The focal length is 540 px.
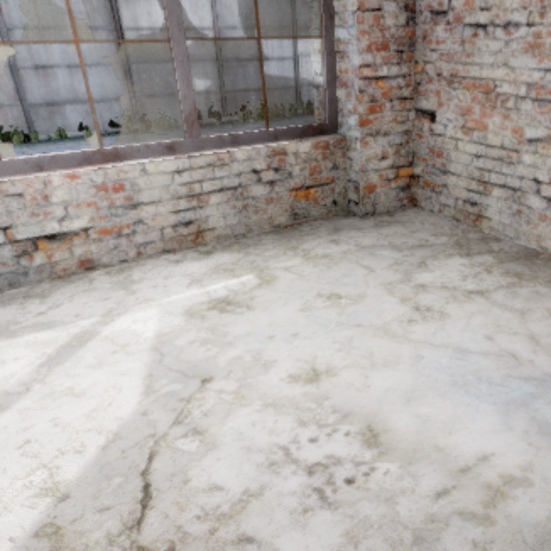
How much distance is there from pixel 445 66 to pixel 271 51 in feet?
54.1

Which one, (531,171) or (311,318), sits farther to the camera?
(531,171)

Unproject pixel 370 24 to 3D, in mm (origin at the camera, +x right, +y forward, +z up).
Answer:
(786, 4362, 1965)

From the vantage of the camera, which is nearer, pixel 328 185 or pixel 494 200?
pixel 494 200

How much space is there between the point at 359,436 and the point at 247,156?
2.81 m

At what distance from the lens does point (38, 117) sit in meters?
17.4

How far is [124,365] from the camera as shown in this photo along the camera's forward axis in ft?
9.64

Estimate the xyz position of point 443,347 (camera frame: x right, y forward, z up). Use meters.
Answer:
(0.91, 2.77, -0.39)

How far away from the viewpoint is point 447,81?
4.37 m

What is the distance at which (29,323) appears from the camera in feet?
11.5

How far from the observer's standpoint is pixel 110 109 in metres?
18.1

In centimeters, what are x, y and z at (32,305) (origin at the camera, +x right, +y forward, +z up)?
(-147, 374, -21)

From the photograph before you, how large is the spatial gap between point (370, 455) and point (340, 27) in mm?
3633

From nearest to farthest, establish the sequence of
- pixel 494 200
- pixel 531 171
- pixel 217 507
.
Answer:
pixel 217 507
pixel 531 171
pixel 494 200

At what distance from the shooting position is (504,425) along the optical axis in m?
2.15

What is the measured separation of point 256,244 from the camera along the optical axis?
448 cm

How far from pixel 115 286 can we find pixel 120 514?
2119 millimetres

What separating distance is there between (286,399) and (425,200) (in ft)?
10.1

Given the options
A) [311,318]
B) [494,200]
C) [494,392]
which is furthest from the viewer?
[494,200]

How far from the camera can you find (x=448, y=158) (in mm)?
4543

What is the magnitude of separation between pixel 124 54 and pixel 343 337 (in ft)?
55.5

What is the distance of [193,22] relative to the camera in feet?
59.7

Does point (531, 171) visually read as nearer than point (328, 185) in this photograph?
Yes
